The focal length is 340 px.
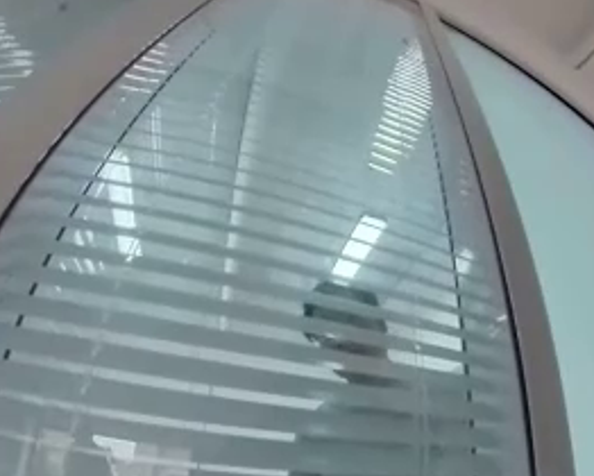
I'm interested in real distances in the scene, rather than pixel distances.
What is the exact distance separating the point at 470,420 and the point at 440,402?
0.03 meters

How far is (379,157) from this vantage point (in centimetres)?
36.2

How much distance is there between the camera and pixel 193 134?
305 mm

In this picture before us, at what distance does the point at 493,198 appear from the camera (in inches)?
14.58

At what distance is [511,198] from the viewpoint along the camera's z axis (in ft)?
1.24

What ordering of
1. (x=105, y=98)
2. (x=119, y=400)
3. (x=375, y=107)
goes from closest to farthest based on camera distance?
1. (x=119, y=400)
2. (x=105, y=98)
3. (x=375, y=107)

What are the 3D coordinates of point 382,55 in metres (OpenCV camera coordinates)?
(0.123, -0.300, 0.551)

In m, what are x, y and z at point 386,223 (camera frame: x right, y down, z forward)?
(0.077, -0.015, 0.302)

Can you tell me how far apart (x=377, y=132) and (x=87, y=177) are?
28.5cm

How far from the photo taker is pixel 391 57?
55.7 cm

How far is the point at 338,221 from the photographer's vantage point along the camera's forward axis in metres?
0.29

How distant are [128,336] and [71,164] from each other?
5.89 inches

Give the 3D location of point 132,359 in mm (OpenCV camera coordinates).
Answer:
(-87, 57, 165)

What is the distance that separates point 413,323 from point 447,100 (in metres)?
0.42

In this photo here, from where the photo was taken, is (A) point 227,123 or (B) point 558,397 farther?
(A) point 227,123

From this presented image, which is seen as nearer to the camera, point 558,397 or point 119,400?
point 119,400

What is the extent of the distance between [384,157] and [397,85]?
0.20m

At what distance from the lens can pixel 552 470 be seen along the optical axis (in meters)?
0.17

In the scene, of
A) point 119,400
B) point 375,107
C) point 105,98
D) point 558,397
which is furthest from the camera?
point 375,107

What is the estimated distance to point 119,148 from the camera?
0.896 feet

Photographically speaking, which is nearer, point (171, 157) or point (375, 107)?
point (171, 157)

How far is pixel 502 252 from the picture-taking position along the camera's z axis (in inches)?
12.23

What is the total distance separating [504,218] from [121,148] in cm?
37.2
